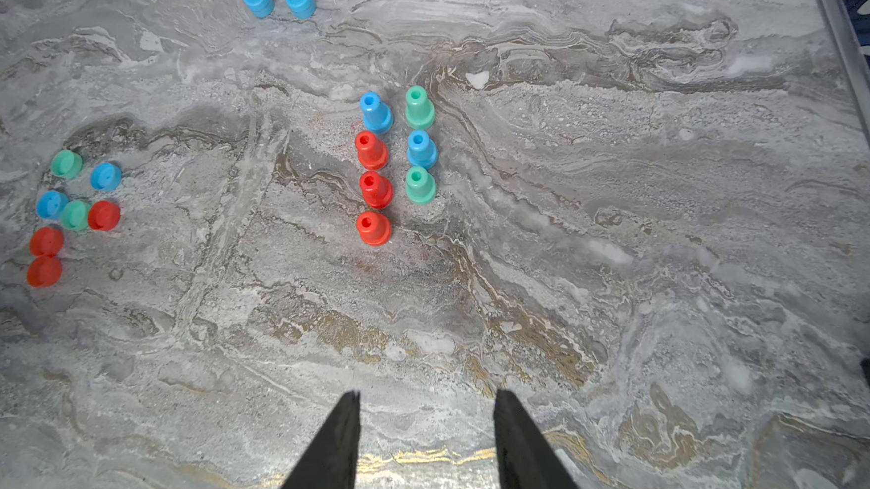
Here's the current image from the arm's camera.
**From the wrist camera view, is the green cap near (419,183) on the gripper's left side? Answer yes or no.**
yes

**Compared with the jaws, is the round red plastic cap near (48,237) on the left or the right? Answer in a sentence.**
In this image, the round red plastic cap near (48,237) sits on the gripper's left.

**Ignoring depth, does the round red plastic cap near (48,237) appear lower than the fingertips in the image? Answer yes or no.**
No.

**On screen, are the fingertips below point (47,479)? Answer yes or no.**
No.

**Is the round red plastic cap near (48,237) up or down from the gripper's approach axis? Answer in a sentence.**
For pointing at the round red plastic cap near (48,237), the required vertical shift in the tool frame is down.

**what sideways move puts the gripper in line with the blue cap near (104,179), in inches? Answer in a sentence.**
The left-right offset of the blue cap near (104,179) with respect to the end effector is 12.5 inches left.

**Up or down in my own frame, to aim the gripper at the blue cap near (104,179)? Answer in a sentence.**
To aim directly at the blue cap near (104,179), the end effector must shift, in its own frame, down.

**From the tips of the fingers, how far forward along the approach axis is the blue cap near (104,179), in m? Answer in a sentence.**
Ignoring sideways offset, the blue cap near (104,179) is ahead of the fingertips along the gripper's axis by 0.242 metres.

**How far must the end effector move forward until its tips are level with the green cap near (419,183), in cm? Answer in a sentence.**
In the pointing direction, the distance still to close between the jaws and the green cap near (419,183) is 17.9 centimetres.

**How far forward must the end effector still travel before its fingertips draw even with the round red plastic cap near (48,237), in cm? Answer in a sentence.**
The forward offset of the round red plastic cap near (48,237) from the gripper's fingertips along the gripper's axis is 21.2 centimetres.

